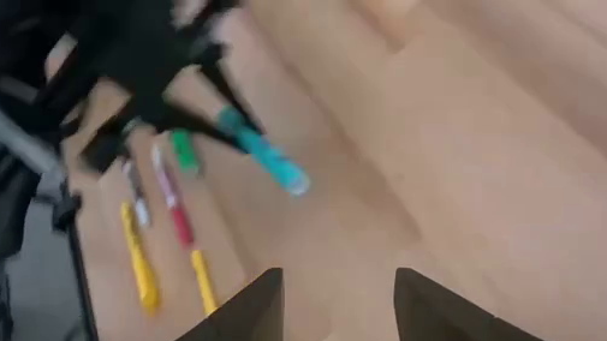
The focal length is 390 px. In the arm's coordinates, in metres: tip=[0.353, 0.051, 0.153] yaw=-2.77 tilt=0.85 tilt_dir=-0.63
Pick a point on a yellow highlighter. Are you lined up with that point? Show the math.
Yellow highlighter: at (142, 265)
Spot straight below the gripper: (460, 321)
Error right in the image: about -0.296 m
Error up in the image: about 0.063 m
Image right, in the arm's axes = (cos(yaw), sin(yaw)) = (cos(-2.77), sin(-2.77)) = (-0.932, -0.363)
Image up, in the arm's axes = (-sin(yaw), cos(yaw)) = (0.363, -0.932)
Move = error right * image right + error up * image up = -0.296 * (-0.932, -0.363) + 0.063 * (0.363, -0.932) = (0.299, 0.049) m
New position = tip + move = (0.353, 0.051) + (0.299, 0.049) = (0.652, 0.100) m
Distance to move = sqrt(0.299^2 + 0.049^2) = 0.303 m
Lined up (within 0.02 m)? 0.303 >= 0.02, so no
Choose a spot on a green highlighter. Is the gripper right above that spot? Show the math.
Green highlighter: at (179, 142)
Spot straight below the gripper: (460, 321)
Error right in the image: about -0.254 m
Error up in the image: about 0.189 m
Image right, in the arm's axes = (cos(yaw), sin(yaw)) = (cos(-2.77), sin(-2.77)) = (-0.932, -0.363)
Image up, in the arm's axes = (-sin(yaw), cos(yaw)) = (0.363, -0.932)
Move = error right * image right + error up * image up = -0.254 * (-0.932, -0.363) + 0.189 * (0.363, -0.932) = (0.305, -0.084) m
New position = tip + move = (0.353, 0.051) + (0.305, -0.084) = (0.658, -0.033) m
Distance to move = sqrt(0.305^2 + (-0.084)^2) = 0.316 m
Lined up (within 0.02 m)? 0.316 >= 0.02, so no
